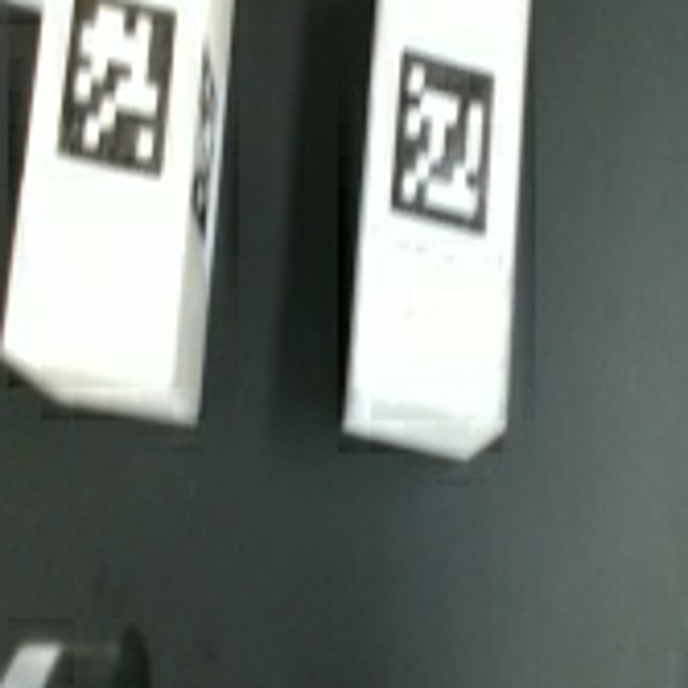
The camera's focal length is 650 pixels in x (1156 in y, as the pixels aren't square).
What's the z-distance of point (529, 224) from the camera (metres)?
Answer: About 0.152 metres
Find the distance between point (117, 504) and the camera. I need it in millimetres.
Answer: About 143 millimetres
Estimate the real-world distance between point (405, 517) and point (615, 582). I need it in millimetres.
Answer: About 51 millimetres
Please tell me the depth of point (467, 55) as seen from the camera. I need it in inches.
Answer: About 4.8 inches
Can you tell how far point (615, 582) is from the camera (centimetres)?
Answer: About 14.9 centimetres
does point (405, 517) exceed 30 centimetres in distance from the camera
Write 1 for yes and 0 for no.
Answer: 0
